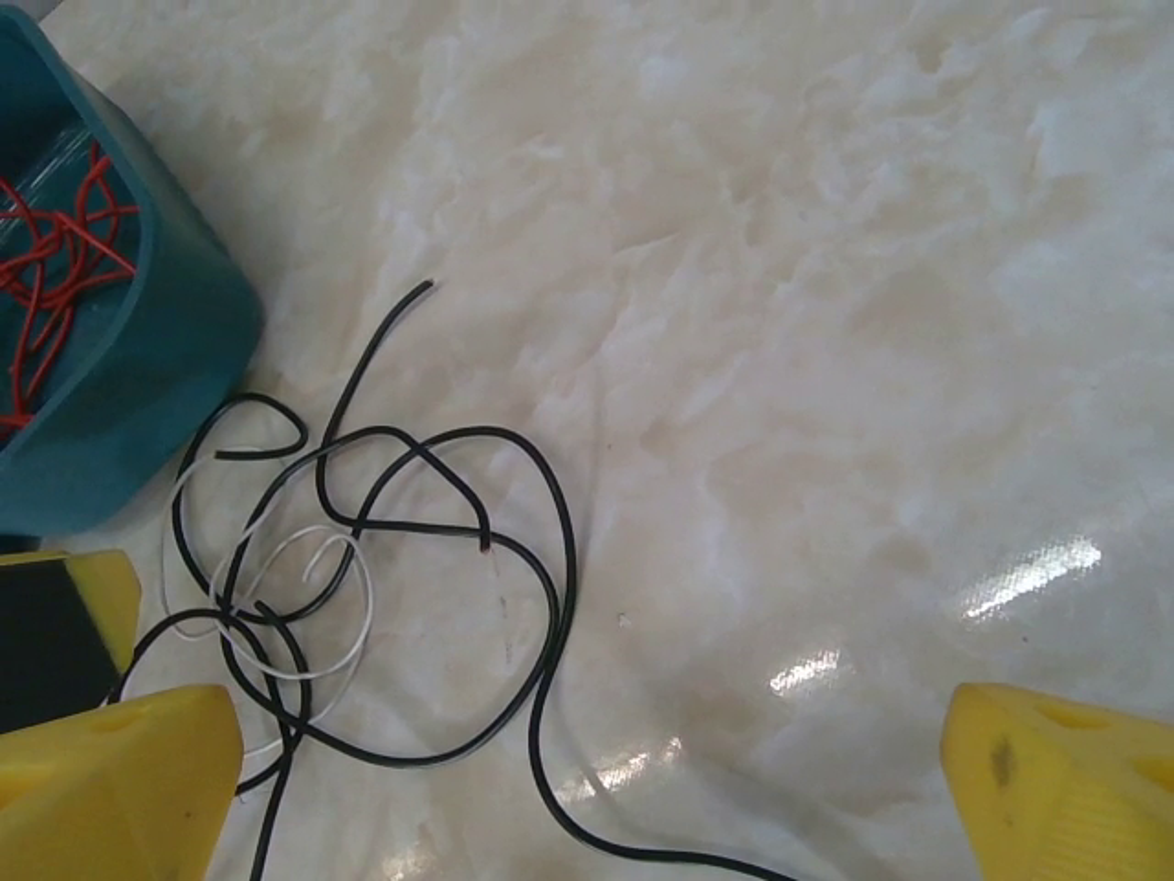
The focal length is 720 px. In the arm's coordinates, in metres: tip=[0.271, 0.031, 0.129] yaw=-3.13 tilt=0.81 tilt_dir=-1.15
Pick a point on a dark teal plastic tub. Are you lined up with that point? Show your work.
Dark teal plastic tub: pixel (160, 344)
Going straight down, the gripper lands at: (757, 685)
Gap right in the picture: about -0.191 m
Gap up in the picture: about 0.114 m
Picture right, in the arm's axes = (cos(yaw), sin(yaw)) = (cos(-3.13), sin(-3.13)) = (-1.000, -0.012)
Picture up, in the arm's axes = (-sin(yaw), cos(yaw)) = (0.012, -1.000)
Move = gap right * picture right + gap up * picture up = -0.191 * (-1.000, -0.012) + 0.114 * (0.012, -1.000) = (0.192, -0.112) m
Target = tip + move = (0.271, 0.031) + (0.192, -0.112) = (0.463, -0.081) m
Distance to move = sqrt(0.192^2 + (-0.112)^2) = 0.222 m
Lined up (within 0.02 m)? 0.222 >= 0.02, so no
